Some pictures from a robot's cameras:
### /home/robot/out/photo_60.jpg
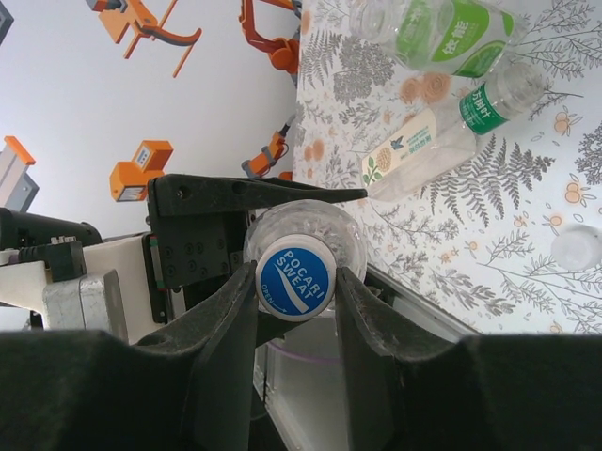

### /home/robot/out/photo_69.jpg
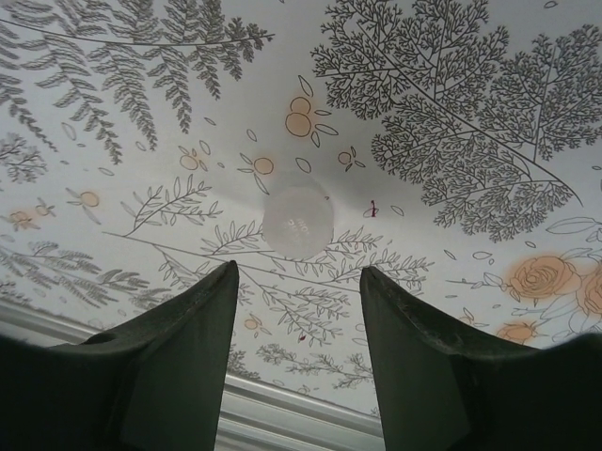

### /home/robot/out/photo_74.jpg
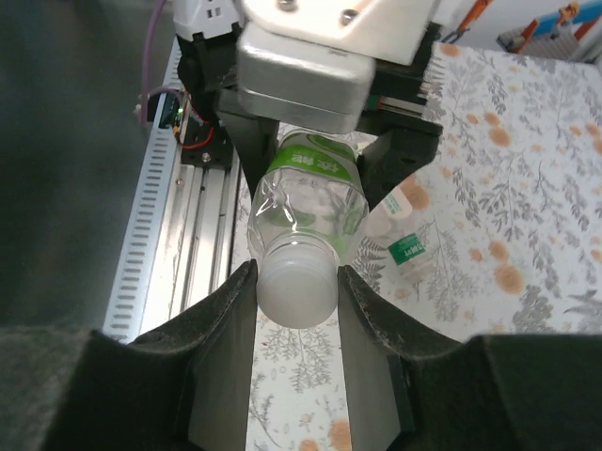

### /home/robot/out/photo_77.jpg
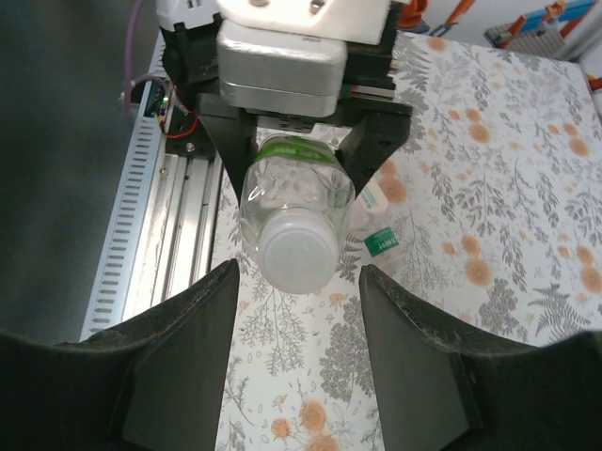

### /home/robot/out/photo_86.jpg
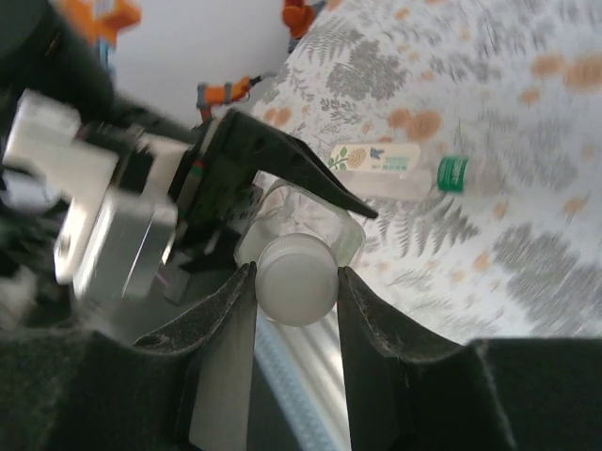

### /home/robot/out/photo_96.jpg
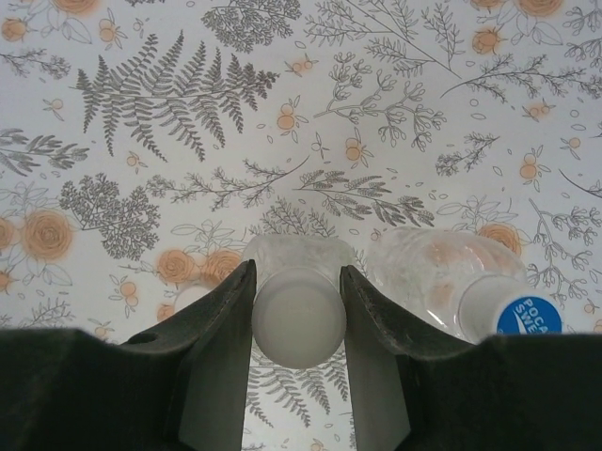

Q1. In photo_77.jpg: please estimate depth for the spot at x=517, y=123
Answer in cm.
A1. 67.8 cm.

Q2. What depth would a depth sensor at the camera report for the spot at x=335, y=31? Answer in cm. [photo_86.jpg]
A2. 65.6 cm.

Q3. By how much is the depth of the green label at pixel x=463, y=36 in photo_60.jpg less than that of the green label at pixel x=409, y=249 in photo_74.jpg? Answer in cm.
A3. 16.3 cm.

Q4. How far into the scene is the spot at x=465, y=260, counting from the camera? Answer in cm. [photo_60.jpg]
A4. 40.2 cm.

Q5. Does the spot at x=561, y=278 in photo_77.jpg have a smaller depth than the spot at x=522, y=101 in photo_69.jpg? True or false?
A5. False.

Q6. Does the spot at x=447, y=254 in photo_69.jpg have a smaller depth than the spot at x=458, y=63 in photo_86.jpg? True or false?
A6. True.

